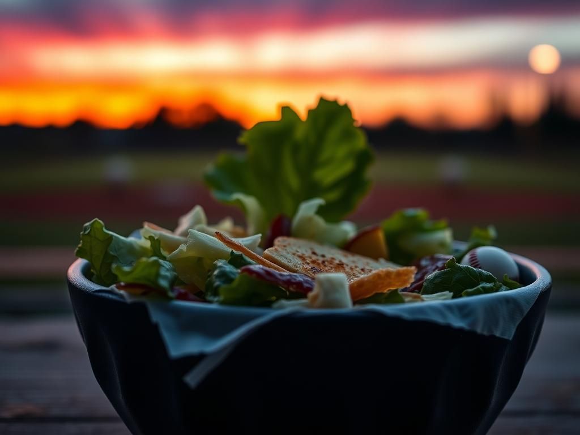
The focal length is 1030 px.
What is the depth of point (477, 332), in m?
0.322
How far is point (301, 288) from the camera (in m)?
0.337
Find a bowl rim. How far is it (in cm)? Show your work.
Pixel: (101, 290)
Edges: (70, 284), (550, 280)
Size in the image = √((550 − 70)² + (284 − 280)²) = 480 px
Real size ≈ 16.8 cm
Distance from the camera = focal length × real size ÷ size in the image = 1030 × 16.8 ÷ 480 = 36.0 cm
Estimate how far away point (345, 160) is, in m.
0.519
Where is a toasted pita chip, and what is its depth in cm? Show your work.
Pixel: (320, 259)
Edges: (266, 250), (399, 267)
Size in the image = √((399 − 266)² + (267 − 250)²) = 134 px
Real size ≈ 5.1 cm
Distance from the camera = focal length × real size ÷ size in the image = 1030 × 5.1 ÷ 134 = 39.2 cm
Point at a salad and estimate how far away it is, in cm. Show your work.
Pixel: (291, 231)
Edges: (82, 234), (493, 231)
Size in the image = √((493 − 82)² + (234 − 231)²) = 411 px
Real size ≈ 16.9 cm
Distance from the camera = focal length × real size ÷ size in the image = 1030 × 16.9 ÷ 411 = 42.4 cm
